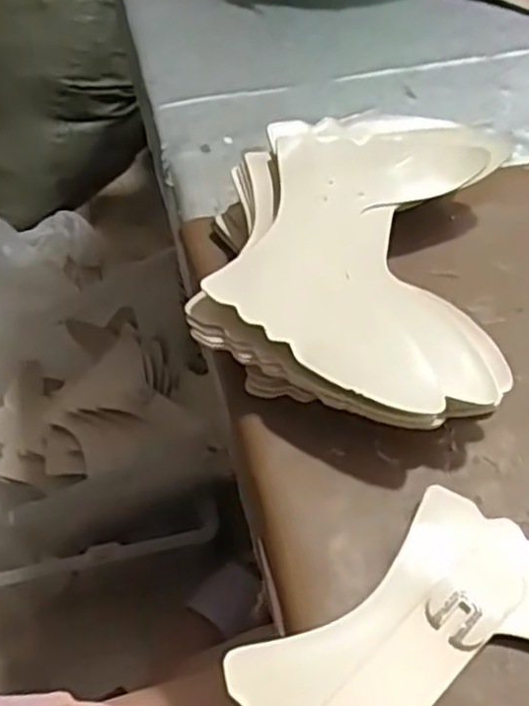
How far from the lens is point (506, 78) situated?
630 millimetres

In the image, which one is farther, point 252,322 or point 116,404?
point 116,404

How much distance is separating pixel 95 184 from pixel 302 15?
3.012 ft

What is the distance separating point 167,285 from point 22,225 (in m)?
0.616

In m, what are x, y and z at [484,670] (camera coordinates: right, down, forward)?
(0.099, 0.143, 0.333)

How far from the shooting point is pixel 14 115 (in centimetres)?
134.4

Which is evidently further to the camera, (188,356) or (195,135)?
(188,356)

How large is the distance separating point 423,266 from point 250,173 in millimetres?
129

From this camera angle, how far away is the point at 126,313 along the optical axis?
101.2cm

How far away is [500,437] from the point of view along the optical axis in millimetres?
410

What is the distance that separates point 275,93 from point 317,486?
1.154 feet

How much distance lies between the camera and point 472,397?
37.0cm

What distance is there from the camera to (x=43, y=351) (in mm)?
1065

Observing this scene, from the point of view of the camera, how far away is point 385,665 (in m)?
0.333

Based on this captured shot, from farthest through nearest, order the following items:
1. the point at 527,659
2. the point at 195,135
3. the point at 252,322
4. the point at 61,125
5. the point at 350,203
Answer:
the point at 61,125, the point at 195,135, the point at 350,203, the point at 252,322, the point at 527,659

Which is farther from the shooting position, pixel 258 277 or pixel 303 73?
pixel 303 73

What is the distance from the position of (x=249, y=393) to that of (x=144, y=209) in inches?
47.70

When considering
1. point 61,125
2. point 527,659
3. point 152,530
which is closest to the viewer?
point 527,659

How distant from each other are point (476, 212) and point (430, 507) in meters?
0.235

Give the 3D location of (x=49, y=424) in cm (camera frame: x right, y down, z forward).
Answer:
(-28.0, 9.2, 98.6)

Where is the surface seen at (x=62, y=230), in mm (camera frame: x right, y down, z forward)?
(-382, -233, 1412)

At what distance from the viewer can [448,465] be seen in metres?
0.398

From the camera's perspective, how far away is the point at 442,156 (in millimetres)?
471
